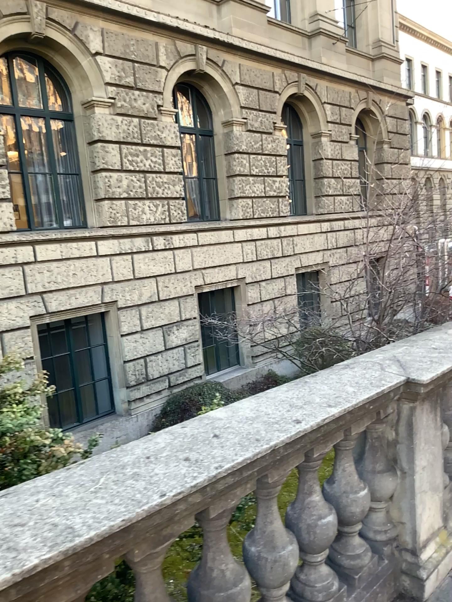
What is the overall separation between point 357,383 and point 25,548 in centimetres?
137

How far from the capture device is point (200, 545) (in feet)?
6.66

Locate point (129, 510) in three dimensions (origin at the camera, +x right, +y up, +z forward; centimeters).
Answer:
(-21, -47, 109)

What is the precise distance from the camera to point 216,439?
1431 millimetres

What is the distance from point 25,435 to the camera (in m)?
1.94

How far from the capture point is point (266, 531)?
67.3 inches

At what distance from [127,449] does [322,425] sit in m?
0.66

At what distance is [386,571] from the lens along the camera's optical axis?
7.25 feet

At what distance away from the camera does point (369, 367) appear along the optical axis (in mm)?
2162

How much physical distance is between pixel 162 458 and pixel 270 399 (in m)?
0.60

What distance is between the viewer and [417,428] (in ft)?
7.19

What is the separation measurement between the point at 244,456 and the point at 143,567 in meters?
0.39

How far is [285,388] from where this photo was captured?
196 cm

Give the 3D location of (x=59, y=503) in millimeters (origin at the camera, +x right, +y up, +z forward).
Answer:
(-368, -463, 1102)

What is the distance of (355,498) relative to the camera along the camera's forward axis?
6.83ft

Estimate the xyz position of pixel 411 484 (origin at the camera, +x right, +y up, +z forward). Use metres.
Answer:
(0.85, -0.86, 2.25)
